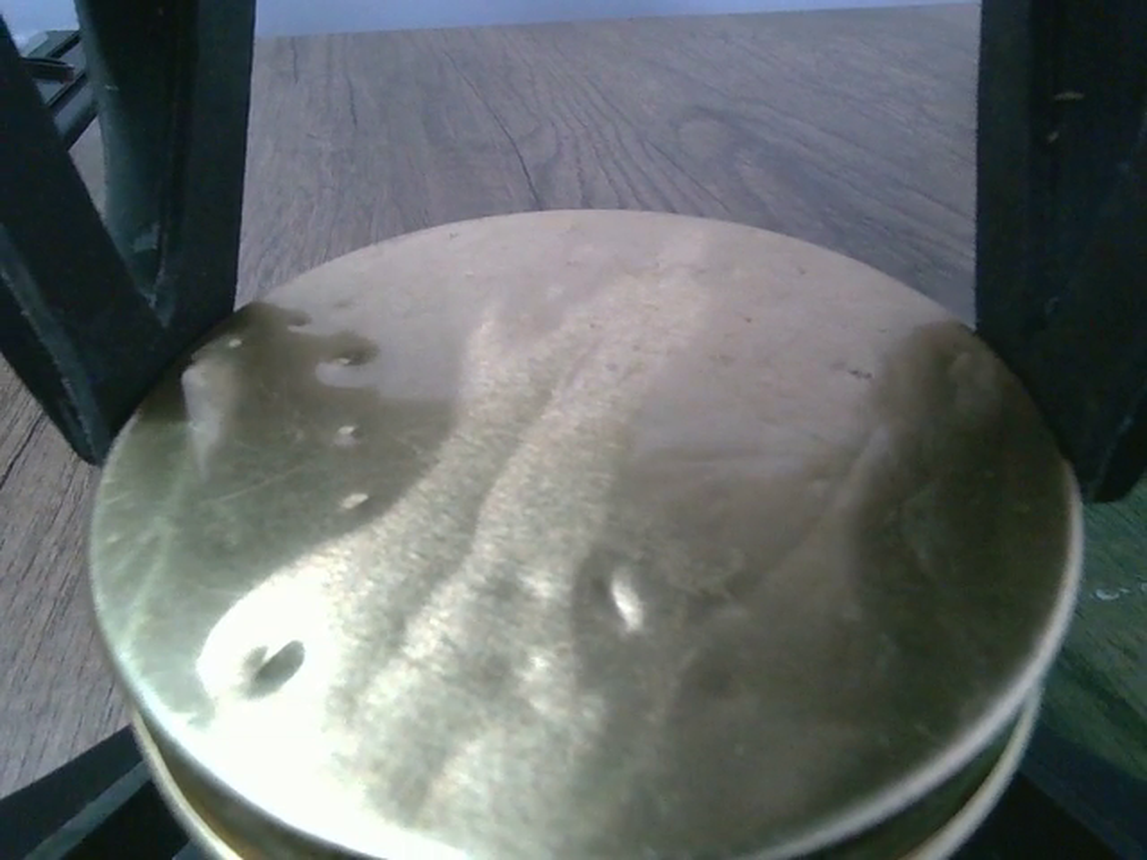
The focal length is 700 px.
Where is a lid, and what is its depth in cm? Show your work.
Location: (574, 538)
Edges: (92, 535), (1081, 535)
Apparent size = 1081 - 92 = 989 px
Physical size ≈ 7.4 cm
Distance = focal length · physical size / apparent size = 700 · 7.4 / 989 = 5.2 cm
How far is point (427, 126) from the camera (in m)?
0.318
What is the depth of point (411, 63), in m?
0.402
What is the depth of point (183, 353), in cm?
7.1
